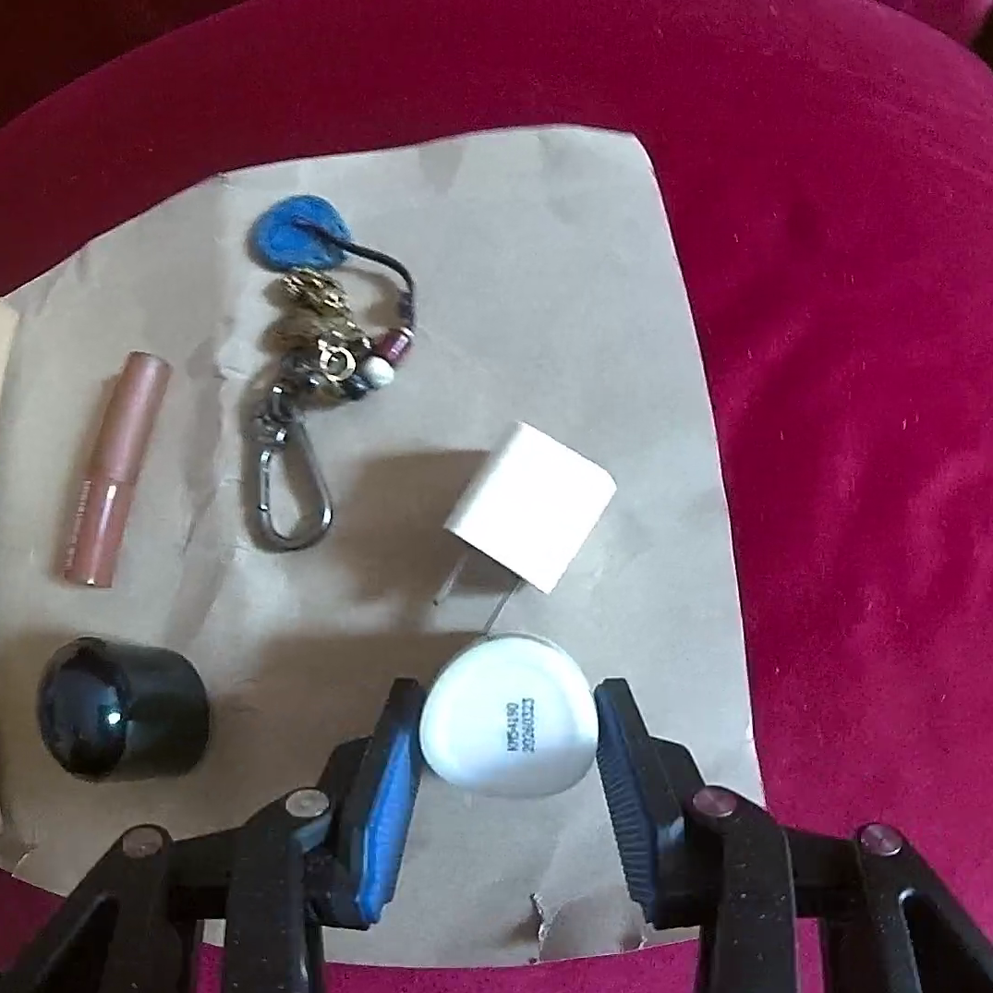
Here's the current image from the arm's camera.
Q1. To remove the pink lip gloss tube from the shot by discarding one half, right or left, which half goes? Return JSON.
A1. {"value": "left"}

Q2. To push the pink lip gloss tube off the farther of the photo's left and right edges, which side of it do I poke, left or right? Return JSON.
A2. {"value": "left"}

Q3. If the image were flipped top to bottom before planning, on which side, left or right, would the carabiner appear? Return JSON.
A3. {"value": "left"}

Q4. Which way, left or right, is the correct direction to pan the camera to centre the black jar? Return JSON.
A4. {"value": "left"}

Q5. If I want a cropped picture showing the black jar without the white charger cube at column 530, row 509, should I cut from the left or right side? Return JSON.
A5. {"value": "right"}

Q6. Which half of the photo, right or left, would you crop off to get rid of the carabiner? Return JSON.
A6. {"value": "left"}

